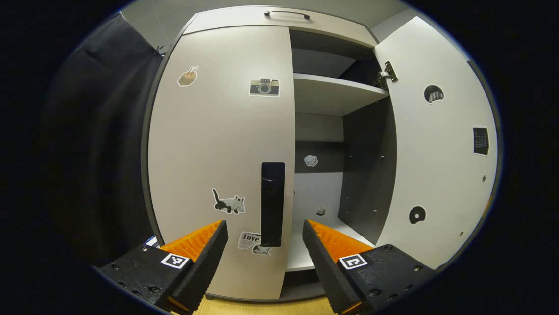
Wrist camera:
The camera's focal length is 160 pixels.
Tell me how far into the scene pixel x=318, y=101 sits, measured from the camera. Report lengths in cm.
39.5
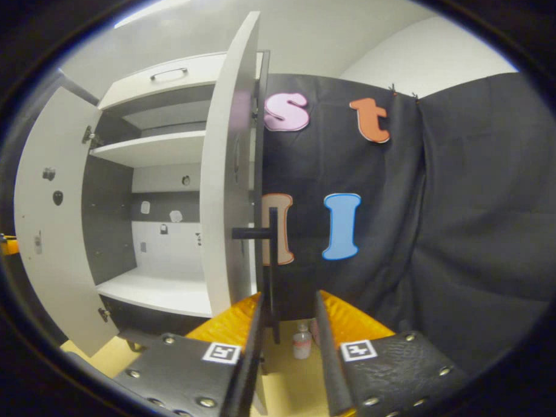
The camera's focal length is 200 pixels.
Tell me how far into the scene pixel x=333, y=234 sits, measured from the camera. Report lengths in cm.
37.6
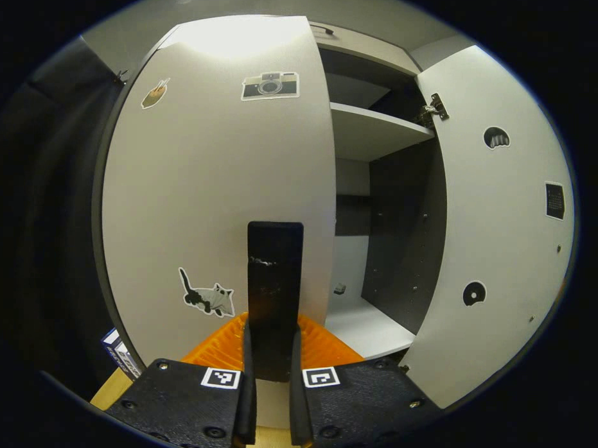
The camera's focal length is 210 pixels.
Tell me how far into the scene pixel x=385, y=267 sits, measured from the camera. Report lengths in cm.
48.1
